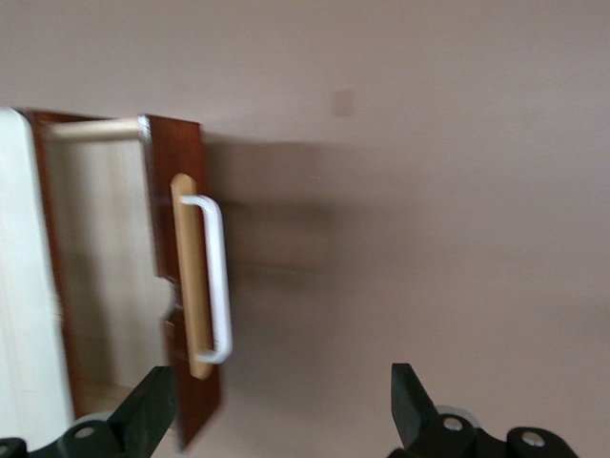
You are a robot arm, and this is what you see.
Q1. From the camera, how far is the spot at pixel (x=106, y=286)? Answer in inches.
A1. 16.2 inches

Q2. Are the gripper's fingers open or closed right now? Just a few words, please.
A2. Open, spread wide apart

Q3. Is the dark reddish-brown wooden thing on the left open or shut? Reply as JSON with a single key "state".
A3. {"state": "open"}

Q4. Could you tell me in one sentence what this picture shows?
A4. Two black gripper fingers reach up from the bottom edge in front of a plain pale pinkish-beige surface, with a dark reddish-brown wooden piece of furniture on the left that has a pale interior and a white handle fixed to a light wood strip.

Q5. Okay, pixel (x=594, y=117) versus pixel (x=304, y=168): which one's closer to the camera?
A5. Pixel (x=594, y=117)

